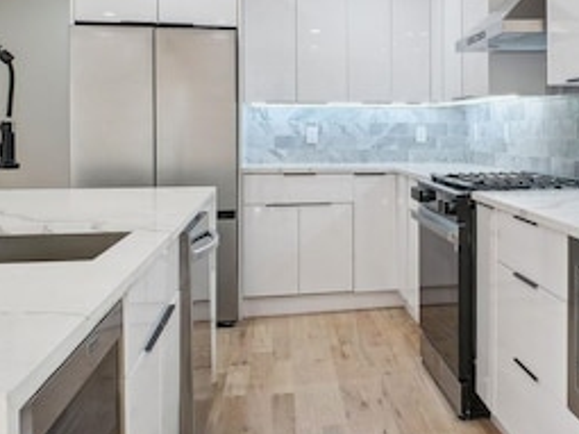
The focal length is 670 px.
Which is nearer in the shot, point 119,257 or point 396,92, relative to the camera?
point 119,257

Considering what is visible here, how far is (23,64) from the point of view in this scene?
5.79 m

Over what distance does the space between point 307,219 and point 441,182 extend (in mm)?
1491

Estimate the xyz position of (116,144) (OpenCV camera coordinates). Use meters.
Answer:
(-0.96, -0.44, 4.17)

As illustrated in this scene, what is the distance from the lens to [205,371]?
2587mm

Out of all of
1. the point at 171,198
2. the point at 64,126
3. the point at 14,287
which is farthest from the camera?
the point at 64,126

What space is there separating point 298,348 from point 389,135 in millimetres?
1822

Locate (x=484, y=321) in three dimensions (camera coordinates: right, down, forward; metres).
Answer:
(0.76, 0.40, 2.54)

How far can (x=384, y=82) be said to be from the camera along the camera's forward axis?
4.49 metres

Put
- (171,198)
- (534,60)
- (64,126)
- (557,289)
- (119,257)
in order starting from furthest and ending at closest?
(64,126)
(534,60)
(171,198)
(557,289)
(119,257)

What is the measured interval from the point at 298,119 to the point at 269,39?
2.11ft

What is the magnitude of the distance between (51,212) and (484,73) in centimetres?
215

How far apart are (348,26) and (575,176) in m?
2.11

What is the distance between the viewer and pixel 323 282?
438 centimetres

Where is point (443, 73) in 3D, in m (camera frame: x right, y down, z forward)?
(0.99, -0.91, 4.11)

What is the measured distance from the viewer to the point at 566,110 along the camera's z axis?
3004mm

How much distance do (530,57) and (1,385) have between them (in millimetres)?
3118

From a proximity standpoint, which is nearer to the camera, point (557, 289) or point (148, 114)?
point (557, 289)

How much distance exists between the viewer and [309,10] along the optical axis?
4.44 meters

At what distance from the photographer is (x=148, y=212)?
7.24 feet

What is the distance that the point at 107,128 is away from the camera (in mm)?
4163

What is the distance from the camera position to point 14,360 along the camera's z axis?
87 cm

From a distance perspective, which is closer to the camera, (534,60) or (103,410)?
(103,410)
